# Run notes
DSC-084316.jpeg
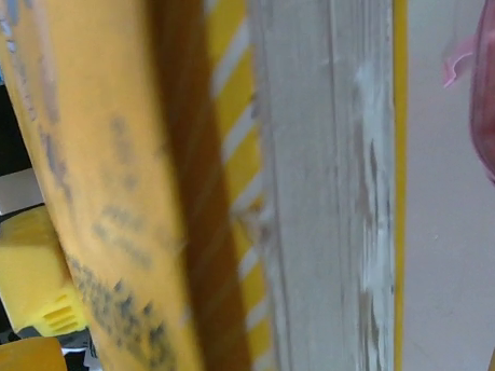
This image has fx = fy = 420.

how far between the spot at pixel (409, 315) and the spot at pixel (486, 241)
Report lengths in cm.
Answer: 13.0
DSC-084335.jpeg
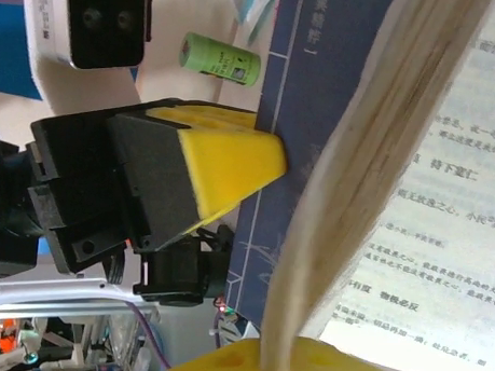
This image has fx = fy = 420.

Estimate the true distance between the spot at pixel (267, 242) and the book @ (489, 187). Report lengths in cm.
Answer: 8.7
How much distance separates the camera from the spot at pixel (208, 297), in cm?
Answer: 55.2
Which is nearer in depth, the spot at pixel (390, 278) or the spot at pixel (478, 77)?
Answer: spot at pixel (478, 77)
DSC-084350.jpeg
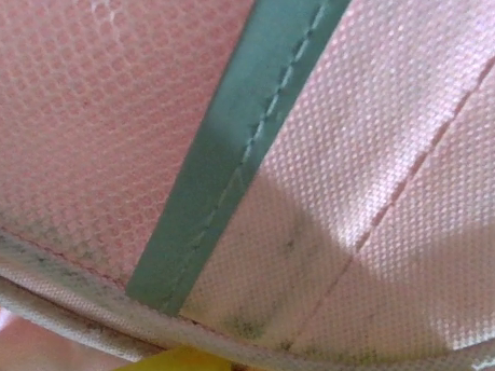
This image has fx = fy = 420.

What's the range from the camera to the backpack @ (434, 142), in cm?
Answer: 5.6
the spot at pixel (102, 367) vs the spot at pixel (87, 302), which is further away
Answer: spot at pixel (102, 367)
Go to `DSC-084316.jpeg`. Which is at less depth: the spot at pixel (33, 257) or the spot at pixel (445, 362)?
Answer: spot at pixel (33, 257)
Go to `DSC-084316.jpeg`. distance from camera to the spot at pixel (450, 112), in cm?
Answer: 40.8
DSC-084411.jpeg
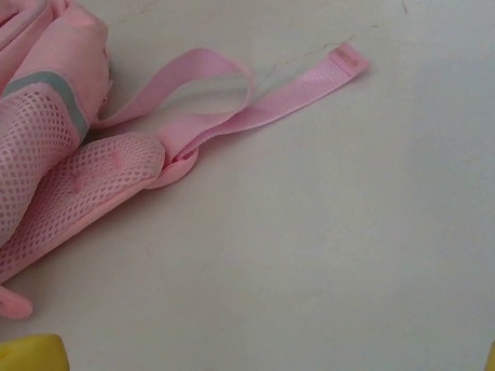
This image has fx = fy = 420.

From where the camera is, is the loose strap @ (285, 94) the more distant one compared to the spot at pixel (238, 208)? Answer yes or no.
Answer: Yes.
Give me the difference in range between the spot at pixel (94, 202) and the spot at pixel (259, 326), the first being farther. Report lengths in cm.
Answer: 4.5
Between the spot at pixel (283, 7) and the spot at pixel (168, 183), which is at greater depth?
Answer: spot at pixel (283, 7)
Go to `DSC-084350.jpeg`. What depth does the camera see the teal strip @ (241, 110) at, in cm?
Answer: 5.7
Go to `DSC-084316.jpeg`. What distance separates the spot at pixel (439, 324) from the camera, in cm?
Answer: 38.3
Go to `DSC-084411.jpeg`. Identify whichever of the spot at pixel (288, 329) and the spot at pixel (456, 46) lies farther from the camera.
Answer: spot at pixel (456, 46)
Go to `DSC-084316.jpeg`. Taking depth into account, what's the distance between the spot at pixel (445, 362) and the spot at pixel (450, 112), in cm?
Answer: 23.8
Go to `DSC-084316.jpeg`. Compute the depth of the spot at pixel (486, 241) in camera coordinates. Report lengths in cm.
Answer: 34.2
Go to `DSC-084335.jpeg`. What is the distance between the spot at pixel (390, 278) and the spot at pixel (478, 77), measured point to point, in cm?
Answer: 8.0
